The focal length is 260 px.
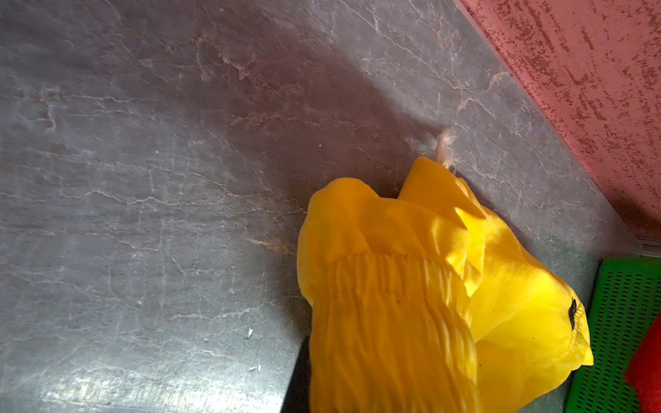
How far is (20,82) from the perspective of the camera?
12.9 cm

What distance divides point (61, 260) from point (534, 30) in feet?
1.639

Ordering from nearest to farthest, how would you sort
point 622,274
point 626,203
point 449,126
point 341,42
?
1. point 341,42
2. point 449,126
3. point 622,274
4. point 626,203

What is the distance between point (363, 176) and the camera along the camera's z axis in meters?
0.241

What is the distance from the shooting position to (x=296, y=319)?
0.217m

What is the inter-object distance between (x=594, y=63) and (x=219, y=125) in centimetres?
44.9

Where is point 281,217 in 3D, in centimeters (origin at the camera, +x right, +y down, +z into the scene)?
(-3.9, 0.8, 20.5)

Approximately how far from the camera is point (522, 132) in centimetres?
37.4

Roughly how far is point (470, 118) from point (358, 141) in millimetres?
167

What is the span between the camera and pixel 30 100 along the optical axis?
0.431 feet

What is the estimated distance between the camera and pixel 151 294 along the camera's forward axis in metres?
0.164

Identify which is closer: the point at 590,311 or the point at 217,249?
the point at 217,249

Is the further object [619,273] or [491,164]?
[619,273]

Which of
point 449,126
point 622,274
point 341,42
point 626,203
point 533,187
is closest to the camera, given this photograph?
point 341,42

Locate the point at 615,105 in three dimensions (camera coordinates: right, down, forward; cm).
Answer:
(39.7, -13.2, 37.3)

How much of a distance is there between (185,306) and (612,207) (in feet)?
2.569

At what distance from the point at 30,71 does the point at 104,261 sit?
104 millimetres

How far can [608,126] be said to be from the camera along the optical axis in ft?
1.345

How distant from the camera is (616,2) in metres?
0.269

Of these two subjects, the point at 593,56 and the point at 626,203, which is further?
the point at 626,203

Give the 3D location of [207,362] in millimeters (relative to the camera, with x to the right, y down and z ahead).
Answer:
(-88, 105, 184)

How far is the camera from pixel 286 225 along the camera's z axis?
207mm

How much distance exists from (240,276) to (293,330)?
0.209 ft
